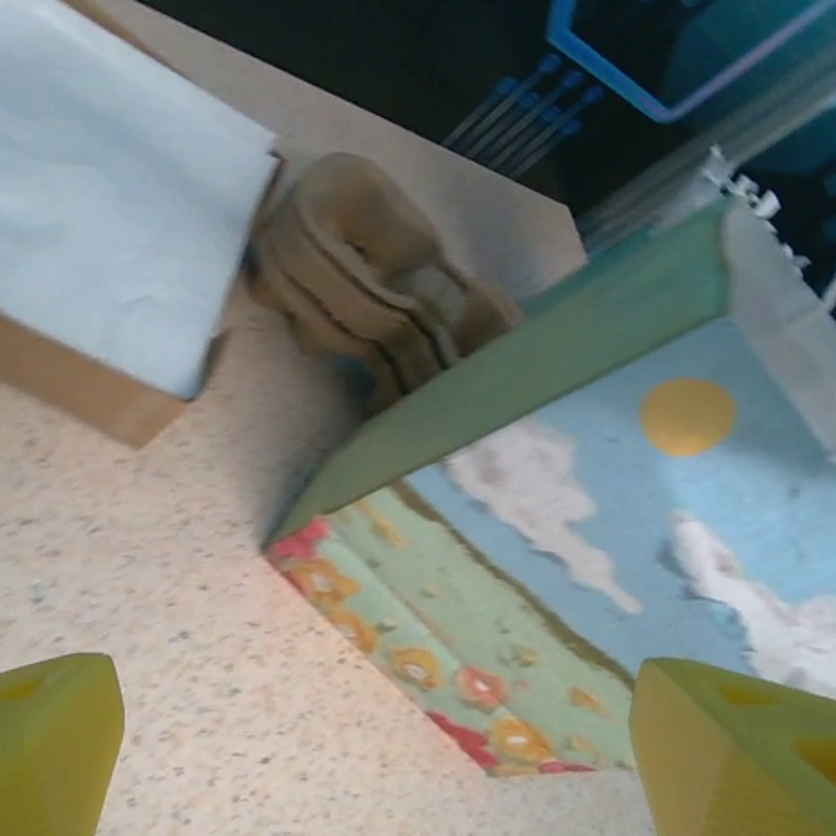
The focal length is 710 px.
How far forward is the landscape-printed gift bag at x=605, y=496, measured from the fingertips along where the gripper points? In cm, please. Roughly is fine. Leave out the unit. -> 16
Need to know: does aligning with the landscape-printed gift bag at x=605, y=496 require a leftward move of the jaws? (yes/no) -> no
